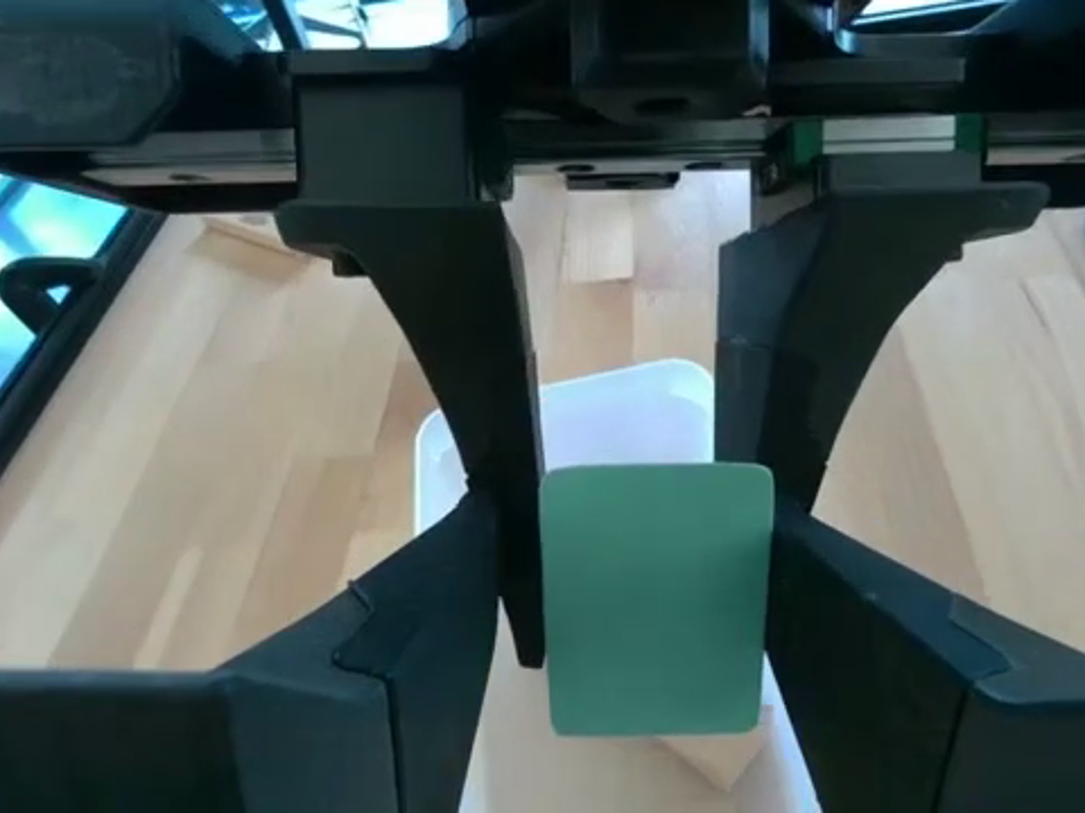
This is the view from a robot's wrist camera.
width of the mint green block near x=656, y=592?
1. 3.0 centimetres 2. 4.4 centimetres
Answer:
1. 3.0 centimetres
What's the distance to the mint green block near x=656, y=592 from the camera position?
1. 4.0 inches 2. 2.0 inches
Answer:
1. 4.0 inches
